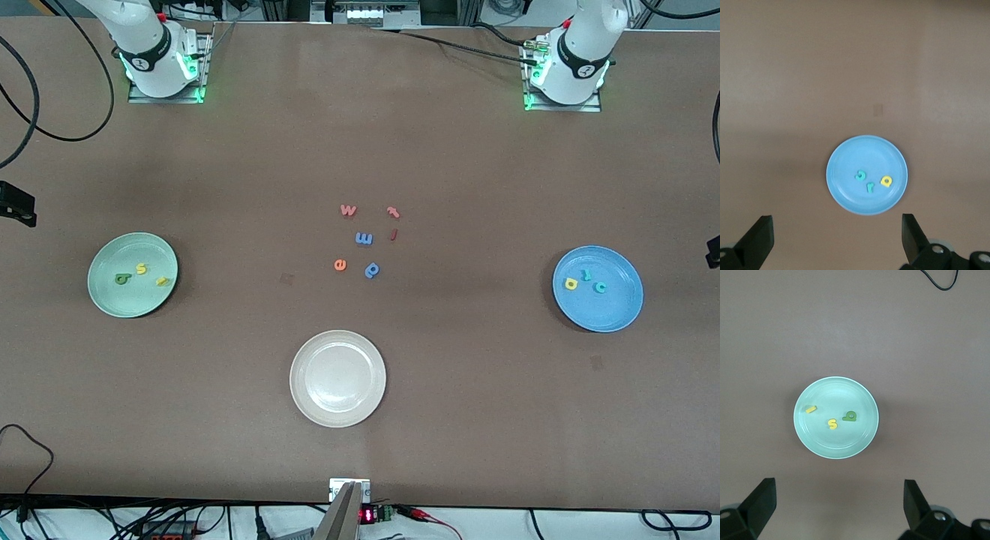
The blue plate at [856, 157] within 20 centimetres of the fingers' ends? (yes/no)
no
